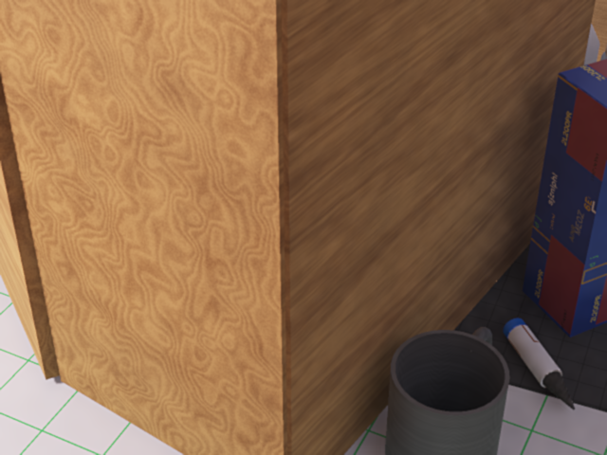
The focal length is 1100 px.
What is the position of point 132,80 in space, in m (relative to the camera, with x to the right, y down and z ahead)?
(-0.093, -0.080, 0.602)

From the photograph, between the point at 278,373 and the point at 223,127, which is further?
the point at 278,373

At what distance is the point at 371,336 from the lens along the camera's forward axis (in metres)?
0.748

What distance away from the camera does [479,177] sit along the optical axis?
0.807m

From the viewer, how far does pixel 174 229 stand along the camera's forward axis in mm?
650

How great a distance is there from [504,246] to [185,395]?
0.316 metres

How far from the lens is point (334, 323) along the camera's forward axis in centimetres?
68.9

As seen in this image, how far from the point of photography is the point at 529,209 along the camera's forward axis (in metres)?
0.937

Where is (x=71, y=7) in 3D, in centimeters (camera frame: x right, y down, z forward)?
(-12.6, -12.0, 60.0)

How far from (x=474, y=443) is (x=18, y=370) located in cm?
35.8

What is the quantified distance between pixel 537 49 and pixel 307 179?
0.294 metres

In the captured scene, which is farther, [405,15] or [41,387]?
[41,387]

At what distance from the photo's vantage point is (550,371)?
82.7 cm

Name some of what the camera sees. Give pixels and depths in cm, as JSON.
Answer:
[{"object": "marker", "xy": [537, 359], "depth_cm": 83.8}, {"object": "mug", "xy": [447, 386], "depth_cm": 80.0}]

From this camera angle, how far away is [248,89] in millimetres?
551

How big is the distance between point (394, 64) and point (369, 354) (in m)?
0.222

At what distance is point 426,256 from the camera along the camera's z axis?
30.58 inches

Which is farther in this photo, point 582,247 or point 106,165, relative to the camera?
point 582,247
